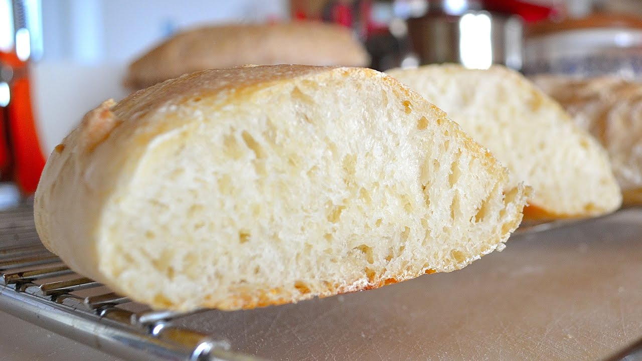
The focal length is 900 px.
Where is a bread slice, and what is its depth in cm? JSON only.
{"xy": [270, 189], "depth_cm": 21.4}
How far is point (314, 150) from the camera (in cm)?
21.9
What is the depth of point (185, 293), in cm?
20.4
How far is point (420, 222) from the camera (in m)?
0.239
